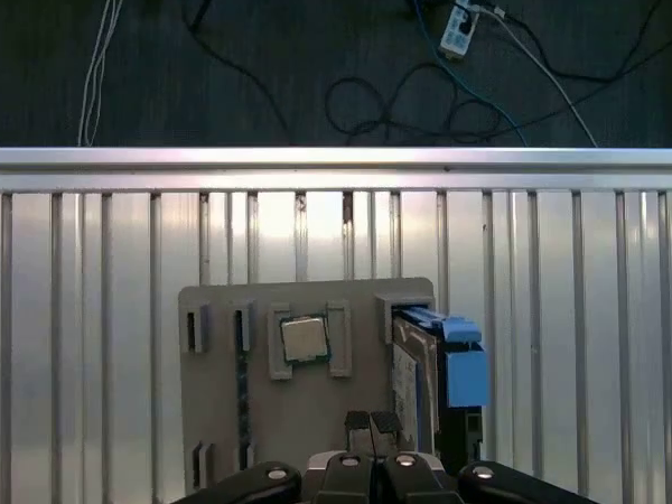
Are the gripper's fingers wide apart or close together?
The gripper's fingers are close together.

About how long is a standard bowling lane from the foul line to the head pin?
It is about 18.3 metres, or 60 feet, long.

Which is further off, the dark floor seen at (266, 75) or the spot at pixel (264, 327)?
dark floor seen at (266, 75)

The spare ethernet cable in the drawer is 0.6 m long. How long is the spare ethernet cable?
The spare ethernet cable is 0.6 m long.

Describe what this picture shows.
A robot gripper reaches over a grey holder with computer parts in it, resting on a ridged metal surface above a dark floor with loose cables.

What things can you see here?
Gripper, grey holder, processor chip, blue-and-black part, ridged metal surface, cables, power strip.

